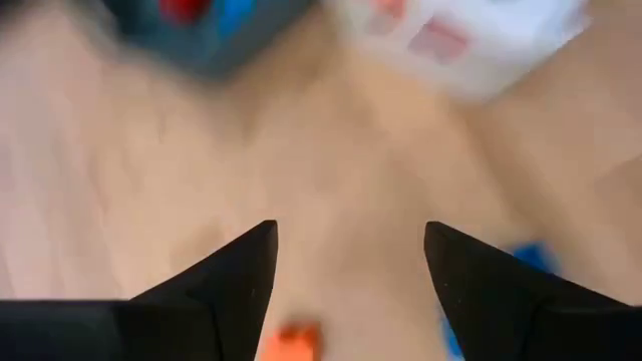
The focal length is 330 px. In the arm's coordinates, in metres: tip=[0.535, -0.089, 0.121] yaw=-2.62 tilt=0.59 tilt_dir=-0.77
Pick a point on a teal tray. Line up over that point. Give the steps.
Teal tray: at (206, 29)
Where the gripper would land: (370, 247)
Offset right in the picture ~ -0.126 m
Offset up in the picture ~ 0.175 m
Picture right, in the arm's axes = (cos(yaw), sin(yaw)) = (cos(-2.62), sin(-2.62)) = (-0.867, -0.498)
Picture up, in the arm's axes = (-sin(yaw), cos(yaw)) = (0.498, -0.867)
Move = offset right * picture right + offset up * picture up = -0.126 * (-0.867, -0.498) + 0.175 * (0.498, -0.867) = (0.196, -0.089) m
Goal = tip + move = (0.535, -0.089) + (0.196, -0.089) = (0.731, -0.178) m
Distance to move = sqrt(0.196**2 + (-0.089)**2) = 0.215 m
Lined up already (within 0.02 m)? 0.215 >= 0.02, so no
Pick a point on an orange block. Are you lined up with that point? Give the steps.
Orange block: at (291, 344)
Where the gripper would land: (370, 247)
Offset right in the picture ~ -0.048 m
Offset up in the picture ~ -0.058 m
Picture right, in the arm's axes = (cos(yaw), sin(yaw)) = (cos(-2.62), sin(-2.62)) = (-0.867, -0.498)
Picture up, in the arm's axes = (-sin(yaw), cos(yaw)) = (0.498, -0.867)
Move = offset right * picture right + offset up * picture up = -0.048 * (-0.867, -0.498) + (-0.058) * (0.498, -0.867) = (0.013, 0.074) m
Goal = tip + move = (0.535, -0.089) + (0.013, 0.074) = (0.548, -0.015) m
Distance to move = sqrt(0.013**2 + 0.074**2) = 0.075 m
Lined up (within 0.02 m)? 0.075 >= 0.02, so no
